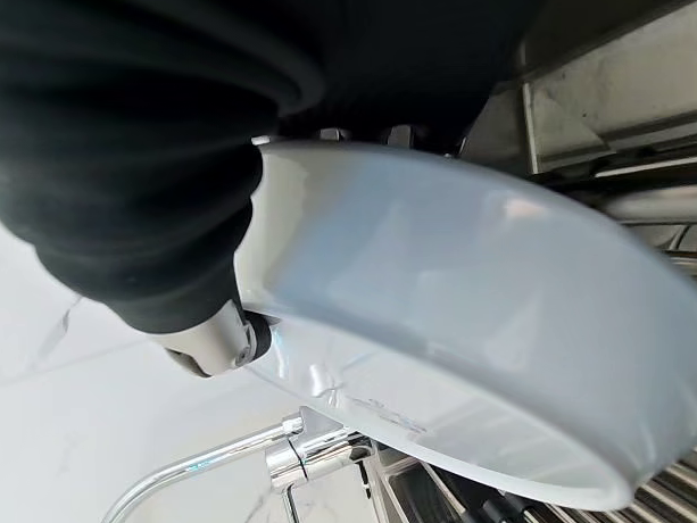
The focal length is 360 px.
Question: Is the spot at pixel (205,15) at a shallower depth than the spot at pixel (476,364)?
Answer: Yes

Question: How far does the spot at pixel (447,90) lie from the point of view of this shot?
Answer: Roughly 9.3 centimeters

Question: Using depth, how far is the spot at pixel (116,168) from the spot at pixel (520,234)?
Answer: Roughly 8.5 centimeters

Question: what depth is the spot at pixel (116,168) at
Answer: Roughly 5.1 centimeters

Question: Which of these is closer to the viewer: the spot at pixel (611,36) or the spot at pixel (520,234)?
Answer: The spot at pixel (520,234)

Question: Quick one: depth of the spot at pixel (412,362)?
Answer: Roughly 9.8 centimeters

